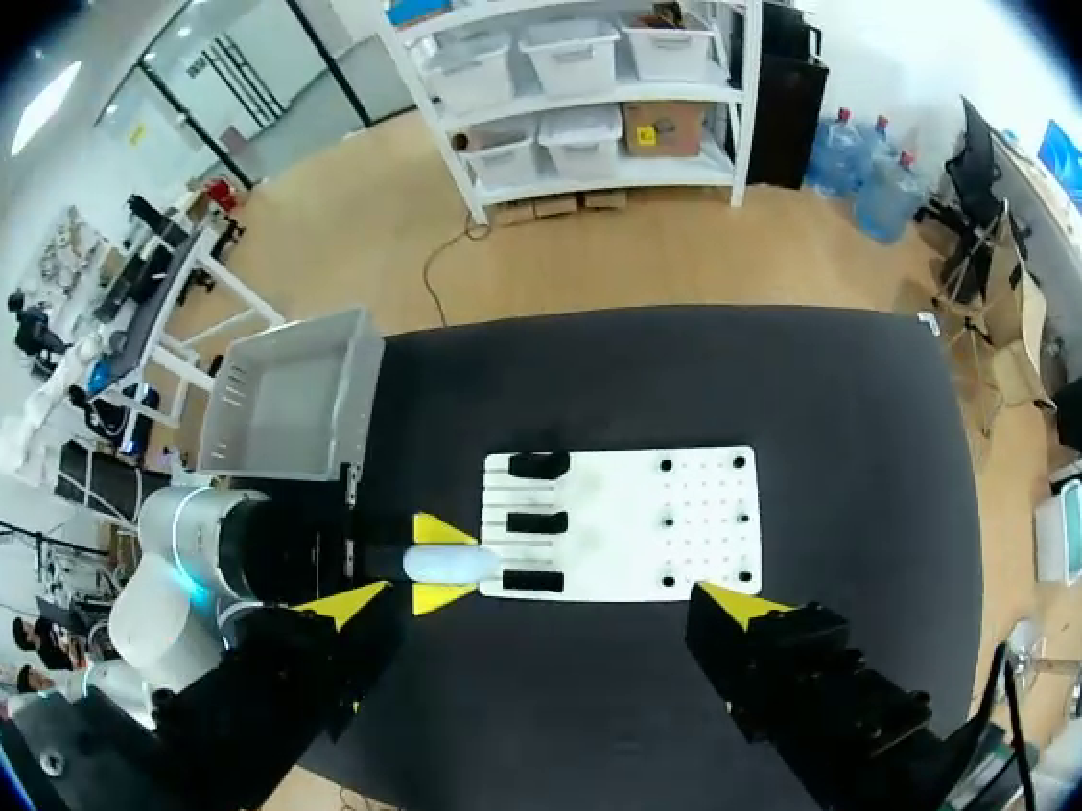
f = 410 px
With respect to the camera, is the grey box at (294, 393) moved farther or closer when it's brought to the case at (449, 564)?
A) farther
B) closer
Answer: B) closer
How should the board at (628, 524) be displaced, using the camera's left/right, up/down and forward/back directions, so that it sits where the grey box at (294, 393) is?
A) right by 50.4 centimeters / down by 16.7 centimeters / forward by 16.1 centimeters
B) right by 50.4 centimeters / up by 16.7 centimeters / forward by 16.1 centimeters
C) left by 50.4 centimeters / down by 16.7 centimeters / forward by 16.1 centimeters
D) left by 50.4 centimeters / up by 16.7 centimeters / forward by 16.1 centimeters
Answer: D) left by 50.4 centimeters / up by 16.7 centimeters / forward by 16.1 centimeters
To reach the case at (449, 564), which way would the board at (628, 524) need to slide across the image, right or left?
A) right
B) left
Answer: B) left
If you start at the case at (449, 564) and move toward the grey box at (294, 393) in the picture, do you go down or up?
A) down
B) up
Answer: B) up
